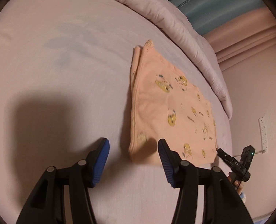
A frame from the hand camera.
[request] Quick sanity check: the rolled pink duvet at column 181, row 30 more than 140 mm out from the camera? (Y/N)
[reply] Y
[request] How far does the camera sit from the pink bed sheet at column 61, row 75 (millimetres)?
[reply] 103 mm
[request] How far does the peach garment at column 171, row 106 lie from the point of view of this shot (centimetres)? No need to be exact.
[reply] 20 cm
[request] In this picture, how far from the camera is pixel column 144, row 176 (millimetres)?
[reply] 131 mm
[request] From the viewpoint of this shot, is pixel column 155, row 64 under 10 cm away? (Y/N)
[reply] N
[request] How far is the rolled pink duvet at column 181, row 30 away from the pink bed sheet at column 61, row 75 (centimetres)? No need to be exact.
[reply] 45 cm
